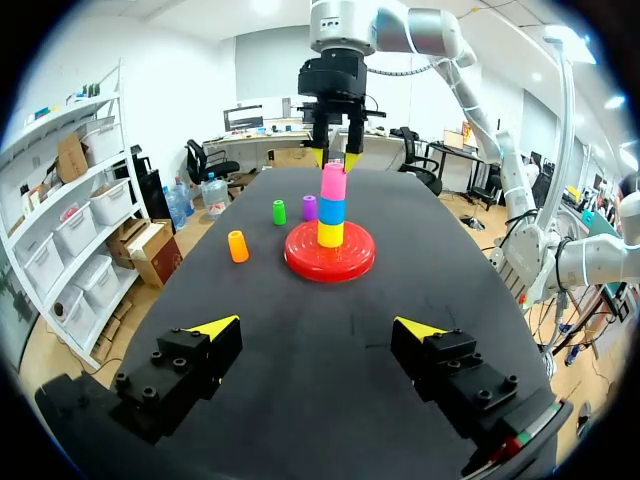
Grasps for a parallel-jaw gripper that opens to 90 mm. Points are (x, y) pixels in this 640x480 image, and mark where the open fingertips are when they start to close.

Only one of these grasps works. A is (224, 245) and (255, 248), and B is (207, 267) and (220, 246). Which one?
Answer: A

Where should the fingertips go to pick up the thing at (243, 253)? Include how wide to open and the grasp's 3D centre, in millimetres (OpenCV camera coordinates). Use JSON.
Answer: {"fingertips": [[225, 252], [251, 245]], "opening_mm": 52, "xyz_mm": [-163, 9, 373]}

